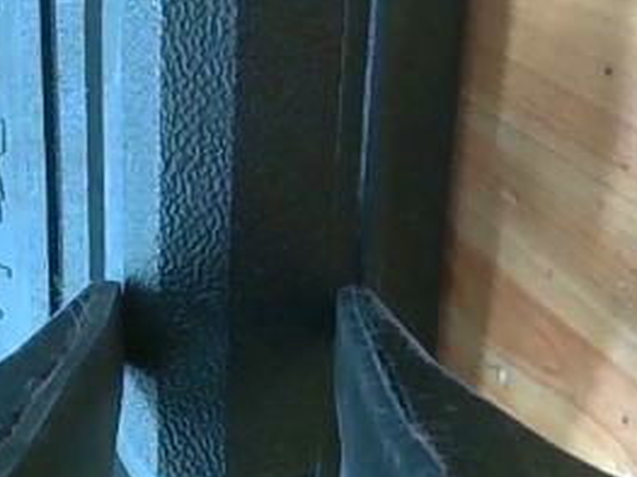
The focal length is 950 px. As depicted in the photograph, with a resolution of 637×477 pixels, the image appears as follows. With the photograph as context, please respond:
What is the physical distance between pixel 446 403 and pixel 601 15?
75 millimetres

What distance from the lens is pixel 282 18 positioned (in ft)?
0.399

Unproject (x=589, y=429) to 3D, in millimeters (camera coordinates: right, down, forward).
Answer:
(44, 31, 159)

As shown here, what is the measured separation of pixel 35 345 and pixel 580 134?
0.090 metres

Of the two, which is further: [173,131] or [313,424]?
[313,424]

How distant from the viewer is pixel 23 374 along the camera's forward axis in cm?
10.4

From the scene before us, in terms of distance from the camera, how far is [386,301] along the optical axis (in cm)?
15.6

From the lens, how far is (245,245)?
0.422ft

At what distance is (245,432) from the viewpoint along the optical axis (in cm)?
13.8

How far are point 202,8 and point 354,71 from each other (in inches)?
0.96

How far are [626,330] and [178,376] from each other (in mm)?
70

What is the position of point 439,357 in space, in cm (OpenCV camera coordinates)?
(2.4, 2.3, 18.9)

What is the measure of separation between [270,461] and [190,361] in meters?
0.021

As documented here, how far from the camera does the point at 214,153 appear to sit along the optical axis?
0.124 metres

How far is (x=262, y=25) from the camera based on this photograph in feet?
0.396

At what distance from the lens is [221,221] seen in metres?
0.127

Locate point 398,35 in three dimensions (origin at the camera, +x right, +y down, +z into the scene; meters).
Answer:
(0.012, -0.030, 0.139)

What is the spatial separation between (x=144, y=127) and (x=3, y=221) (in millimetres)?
59

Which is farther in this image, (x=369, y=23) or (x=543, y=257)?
(x=543, y=257)

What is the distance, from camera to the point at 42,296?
0.164 meters

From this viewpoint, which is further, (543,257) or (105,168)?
(543,257)
